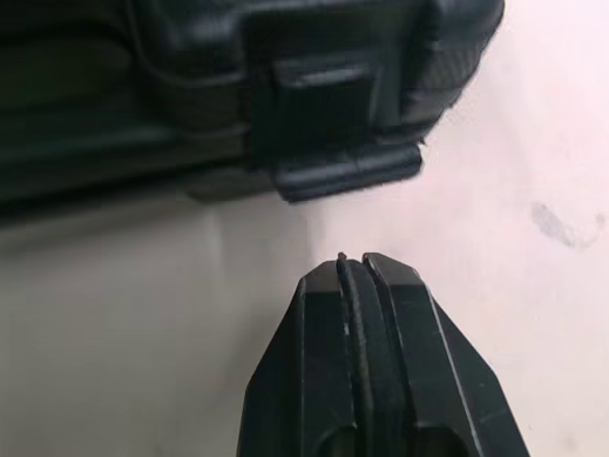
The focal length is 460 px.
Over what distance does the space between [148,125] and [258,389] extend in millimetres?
41

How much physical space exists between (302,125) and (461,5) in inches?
1.12

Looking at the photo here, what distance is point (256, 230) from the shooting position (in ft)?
0.39

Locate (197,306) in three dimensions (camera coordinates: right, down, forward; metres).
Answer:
(-0.026, 0.019, 0.112)

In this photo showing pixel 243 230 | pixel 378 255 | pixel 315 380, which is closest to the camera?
pixel 315 380

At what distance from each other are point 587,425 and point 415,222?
0.234ft

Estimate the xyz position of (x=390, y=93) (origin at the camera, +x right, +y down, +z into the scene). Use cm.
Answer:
(1.3, -2.1, 7.2)

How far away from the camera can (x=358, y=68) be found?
67 mm

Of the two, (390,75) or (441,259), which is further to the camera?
(441,259)

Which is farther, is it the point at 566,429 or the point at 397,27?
the point at 566,429

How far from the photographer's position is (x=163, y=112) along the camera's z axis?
6.7 centimetres

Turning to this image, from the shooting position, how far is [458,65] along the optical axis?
6.8cm

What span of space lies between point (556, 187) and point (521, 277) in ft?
0.11

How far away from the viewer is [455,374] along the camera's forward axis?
0.202 feet

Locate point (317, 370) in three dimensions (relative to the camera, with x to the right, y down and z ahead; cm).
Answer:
(0.2, 1.9, 6.1)

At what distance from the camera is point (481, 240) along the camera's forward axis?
5.17 inches

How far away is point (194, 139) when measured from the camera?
71 millimetres

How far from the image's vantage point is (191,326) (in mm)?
111

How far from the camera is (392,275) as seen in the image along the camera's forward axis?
76 millimetres

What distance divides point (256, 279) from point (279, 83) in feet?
0.20

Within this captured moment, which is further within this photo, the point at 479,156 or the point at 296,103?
the point at 479,156

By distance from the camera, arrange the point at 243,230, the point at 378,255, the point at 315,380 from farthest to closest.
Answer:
the point at 243,230
the point at 378,255
the point at 315,380
